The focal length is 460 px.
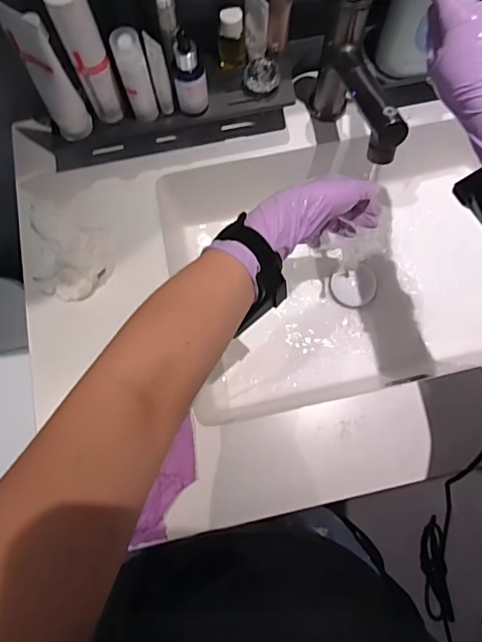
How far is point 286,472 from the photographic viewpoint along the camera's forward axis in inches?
19.67

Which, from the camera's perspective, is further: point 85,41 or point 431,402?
point 431,402

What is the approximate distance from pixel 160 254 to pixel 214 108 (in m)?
0.194

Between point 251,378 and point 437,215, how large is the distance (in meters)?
0.399

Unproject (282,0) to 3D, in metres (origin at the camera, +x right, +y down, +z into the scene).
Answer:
(0.046, -0.351, 0.479)

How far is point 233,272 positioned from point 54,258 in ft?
1.007

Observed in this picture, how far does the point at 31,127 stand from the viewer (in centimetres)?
60.8

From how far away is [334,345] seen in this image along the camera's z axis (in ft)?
2.170

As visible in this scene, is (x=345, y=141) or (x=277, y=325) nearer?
(x=345, y=141)

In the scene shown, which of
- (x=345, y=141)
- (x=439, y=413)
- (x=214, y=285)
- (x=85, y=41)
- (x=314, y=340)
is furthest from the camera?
(x=314, y=340)

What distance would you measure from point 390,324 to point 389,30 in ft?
1.253

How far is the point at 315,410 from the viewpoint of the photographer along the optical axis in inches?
20.30

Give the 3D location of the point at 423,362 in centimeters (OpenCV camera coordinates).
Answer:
(25.6, 5.8, 64.2)

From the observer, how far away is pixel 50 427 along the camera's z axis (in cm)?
25.0

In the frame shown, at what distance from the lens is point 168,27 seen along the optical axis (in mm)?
458

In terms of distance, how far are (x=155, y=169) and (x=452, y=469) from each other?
19.83 inches

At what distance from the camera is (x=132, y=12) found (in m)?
0.444

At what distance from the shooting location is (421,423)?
50.8 centimetres

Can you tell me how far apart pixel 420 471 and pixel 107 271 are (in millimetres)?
421

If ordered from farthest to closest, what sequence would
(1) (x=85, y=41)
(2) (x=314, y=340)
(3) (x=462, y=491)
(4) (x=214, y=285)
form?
(3) (x=462, y=491) → (2) (x=314, y=340) → (1) (x=85, y=41) → (4) (x=214, y=285)

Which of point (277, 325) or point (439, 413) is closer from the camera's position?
point (439, 413)

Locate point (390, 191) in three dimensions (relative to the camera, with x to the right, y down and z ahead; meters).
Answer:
(0.236, -0.205, 0.705)

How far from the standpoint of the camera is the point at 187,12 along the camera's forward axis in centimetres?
51.2
